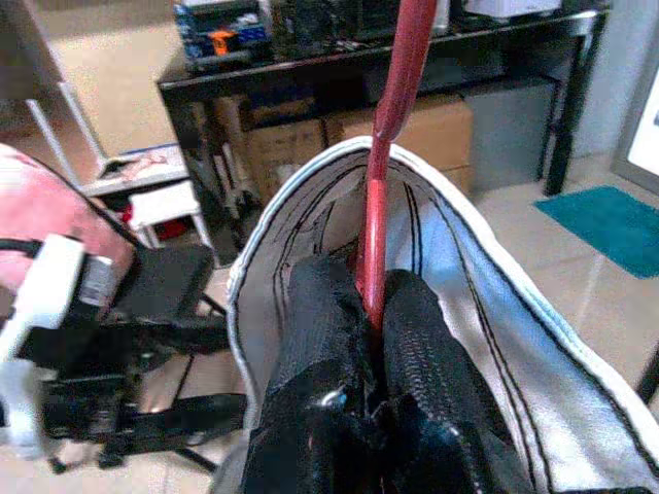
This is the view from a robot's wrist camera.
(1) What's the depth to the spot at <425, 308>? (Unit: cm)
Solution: About 7.5 cm
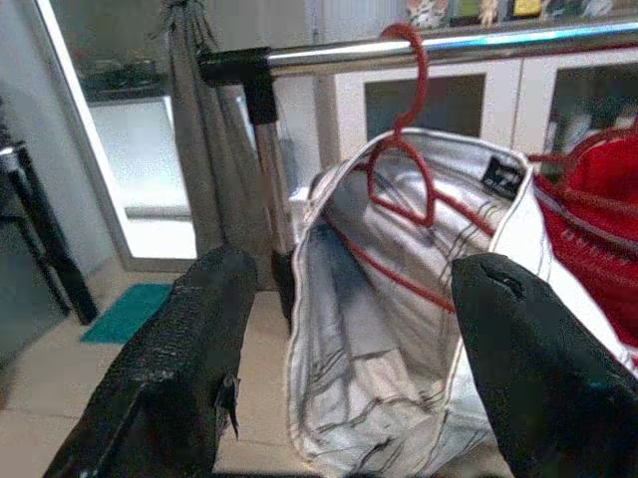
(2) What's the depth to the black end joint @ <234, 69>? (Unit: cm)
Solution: About 29.5 cm
